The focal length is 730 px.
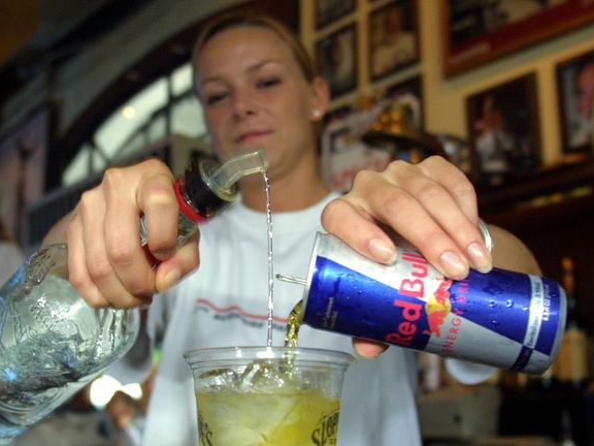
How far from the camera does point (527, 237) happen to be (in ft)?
7.73

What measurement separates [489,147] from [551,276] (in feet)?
1.49

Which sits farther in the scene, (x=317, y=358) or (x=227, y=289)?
(x=227, y=289)

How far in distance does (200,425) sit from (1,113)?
588 centimetres

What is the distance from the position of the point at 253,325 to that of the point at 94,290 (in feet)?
1.80

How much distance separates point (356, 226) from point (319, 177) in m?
0.84

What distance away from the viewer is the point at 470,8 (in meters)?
2.54

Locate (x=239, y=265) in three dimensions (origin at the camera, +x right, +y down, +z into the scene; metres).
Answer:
(-0.11, 0.08, 1.39)

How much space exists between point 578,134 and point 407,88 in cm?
74

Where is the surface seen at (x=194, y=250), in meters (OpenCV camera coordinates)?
(-0.11, 0.03, 0.79)

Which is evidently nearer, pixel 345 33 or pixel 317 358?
pixel 317 358

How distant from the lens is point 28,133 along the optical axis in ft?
17.9

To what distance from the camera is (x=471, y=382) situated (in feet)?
3.72

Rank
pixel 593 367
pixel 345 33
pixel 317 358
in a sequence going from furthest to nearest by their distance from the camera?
pixel 345 33, pixel 593 367, pixel 317 358

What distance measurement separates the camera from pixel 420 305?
2.20ft

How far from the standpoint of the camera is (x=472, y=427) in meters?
2.09

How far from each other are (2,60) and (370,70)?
2.47 metres

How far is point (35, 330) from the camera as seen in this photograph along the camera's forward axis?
843 millimetres

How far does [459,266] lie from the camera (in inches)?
25.9

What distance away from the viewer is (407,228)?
0.69 metres

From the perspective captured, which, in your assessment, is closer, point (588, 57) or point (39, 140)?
point (588, 57)

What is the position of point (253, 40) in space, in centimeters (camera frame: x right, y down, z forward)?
(-9, -36, 146)

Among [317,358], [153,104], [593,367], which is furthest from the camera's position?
[153,104]
